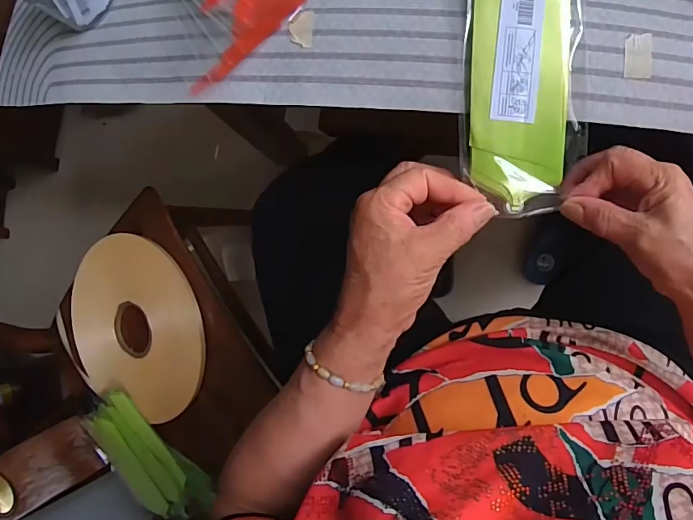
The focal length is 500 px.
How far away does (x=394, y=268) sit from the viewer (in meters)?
0.292

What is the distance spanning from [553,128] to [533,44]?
59 mm

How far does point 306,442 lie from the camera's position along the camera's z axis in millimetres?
324

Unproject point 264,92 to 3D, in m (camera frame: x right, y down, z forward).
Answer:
(-0.066, -0.120, 0.356)

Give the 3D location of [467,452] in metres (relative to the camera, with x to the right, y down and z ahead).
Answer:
(0.061, 0.112, 0.265)

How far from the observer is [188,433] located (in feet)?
2.379

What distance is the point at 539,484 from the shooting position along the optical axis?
23.4 centimetres

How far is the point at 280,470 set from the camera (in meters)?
0.326

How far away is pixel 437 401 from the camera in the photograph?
339mm

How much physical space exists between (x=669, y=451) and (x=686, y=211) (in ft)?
0.488

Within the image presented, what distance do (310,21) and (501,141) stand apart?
167mm

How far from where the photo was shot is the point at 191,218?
91.1 centimetres

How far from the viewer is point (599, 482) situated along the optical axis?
0.217 meters

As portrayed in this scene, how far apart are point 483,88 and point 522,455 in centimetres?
23.1

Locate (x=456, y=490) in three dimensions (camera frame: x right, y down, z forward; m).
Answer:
(0.049, 0.124, 0.240)

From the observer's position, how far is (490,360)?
34.5cm

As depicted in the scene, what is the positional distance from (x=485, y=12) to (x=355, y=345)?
23.3cm
